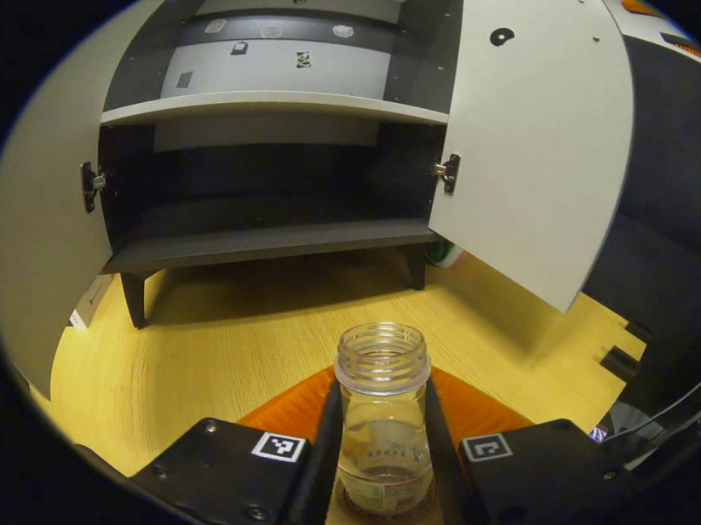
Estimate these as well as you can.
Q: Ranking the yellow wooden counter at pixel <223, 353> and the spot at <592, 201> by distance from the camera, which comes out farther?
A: The yellow wooden counter at pixel <223, 353> is the more distant one.
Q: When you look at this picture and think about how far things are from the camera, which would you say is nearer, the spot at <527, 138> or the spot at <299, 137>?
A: The spot at <527, 138> is the nearer one.
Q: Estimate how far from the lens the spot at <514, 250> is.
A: Depth: 0.239 metres.
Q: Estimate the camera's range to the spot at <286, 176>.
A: It's 0.503 metres away.
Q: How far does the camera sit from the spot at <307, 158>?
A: Its depth is about 0.498 metres.
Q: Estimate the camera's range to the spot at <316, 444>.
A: Roughly 0.073 metres.
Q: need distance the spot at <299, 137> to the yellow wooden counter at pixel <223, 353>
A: That's roughly 0.437 metres.
